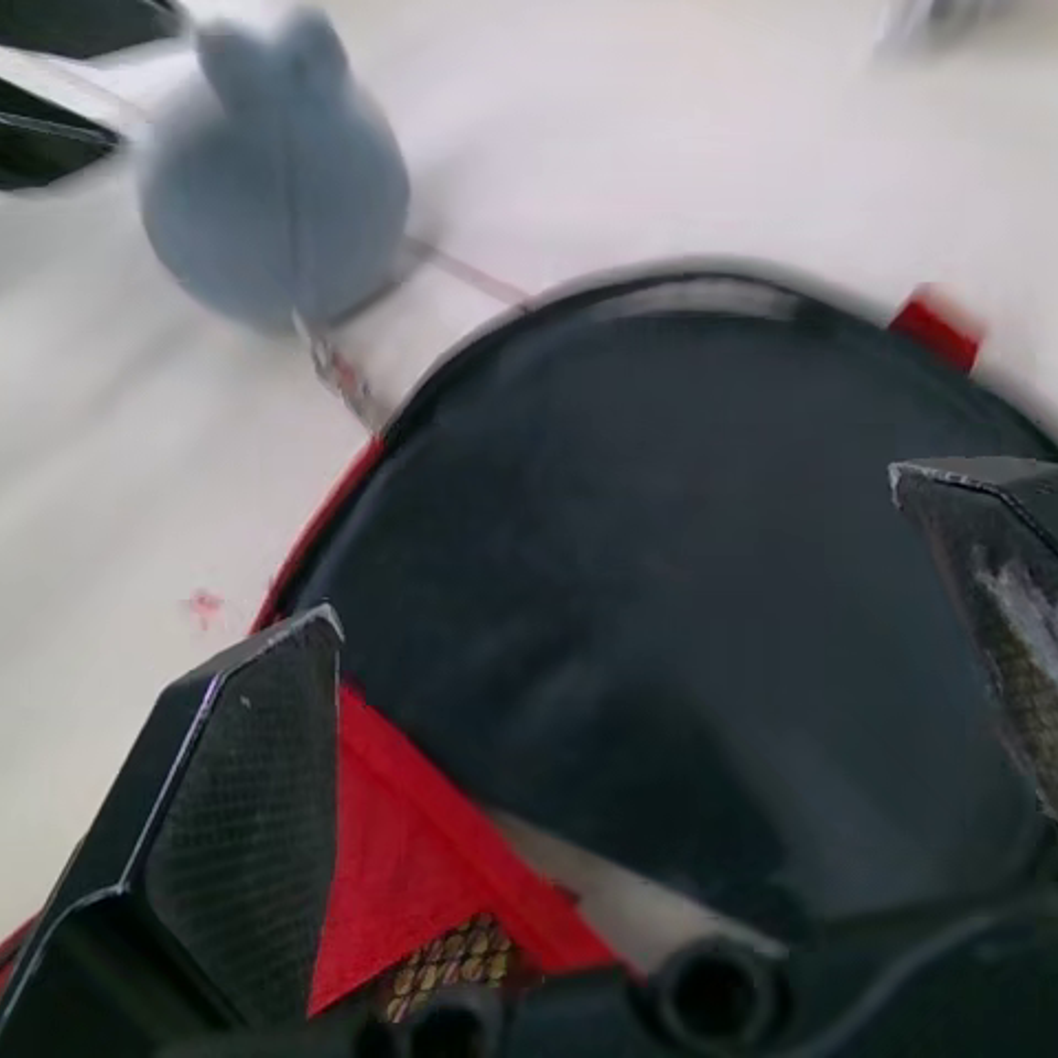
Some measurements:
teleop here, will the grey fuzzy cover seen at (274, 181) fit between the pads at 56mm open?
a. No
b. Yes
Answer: a.
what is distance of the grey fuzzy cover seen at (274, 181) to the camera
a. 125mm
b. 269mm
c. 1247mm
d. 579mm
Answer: b.
